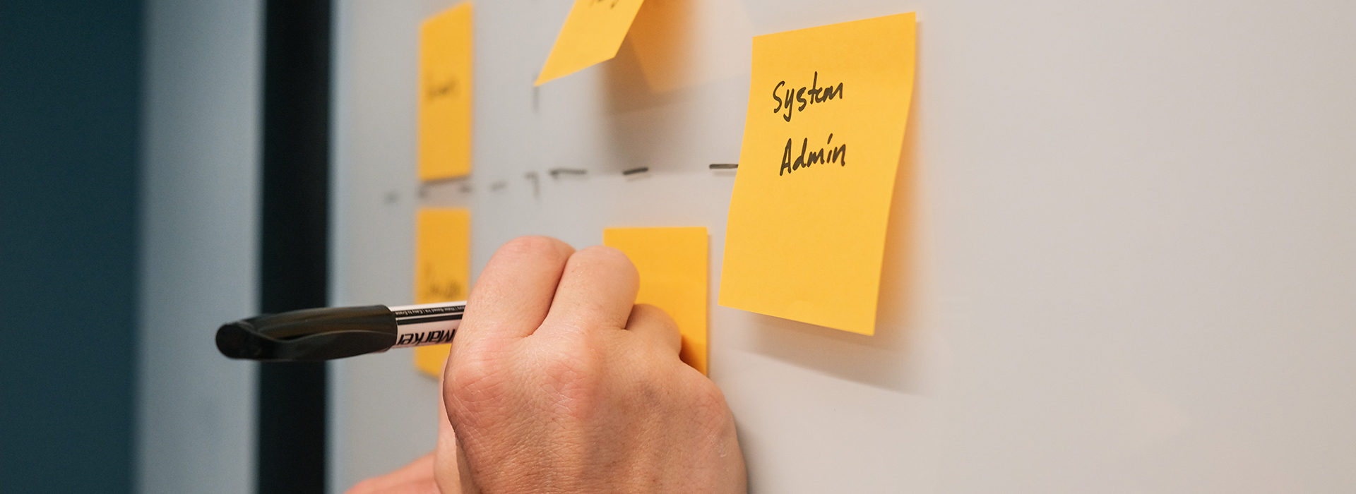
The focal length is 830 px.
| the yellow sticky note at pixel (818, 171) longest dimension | 7.6 centimeters |
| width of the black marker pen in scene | 1.4 centimeters |
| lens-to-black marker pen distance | 23.2 centimeters |
